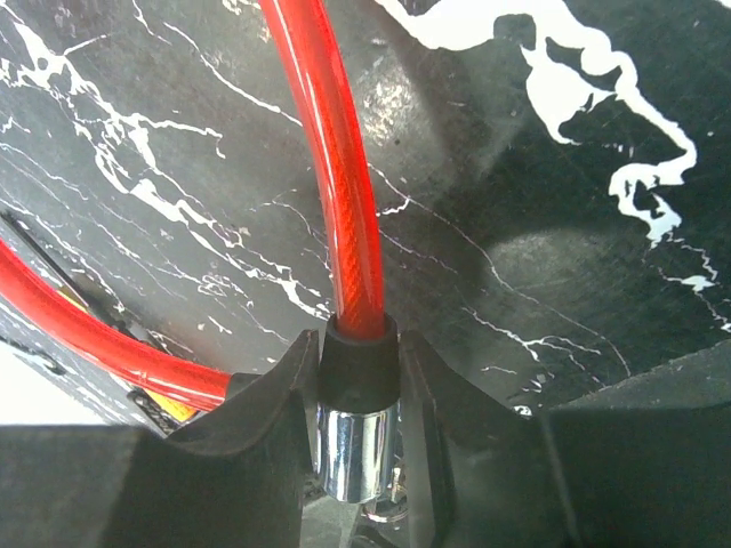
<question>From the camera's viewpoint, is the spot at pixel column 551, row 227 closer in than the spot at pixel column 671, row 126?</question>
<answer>No.</answer>
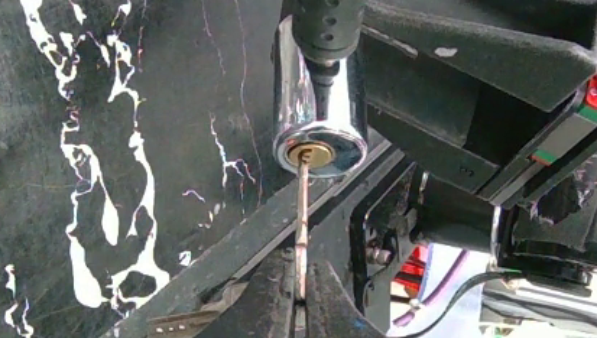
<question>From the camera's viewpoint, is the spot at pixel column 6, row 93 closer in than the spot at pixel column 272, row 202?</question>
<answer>Yes.</answer>
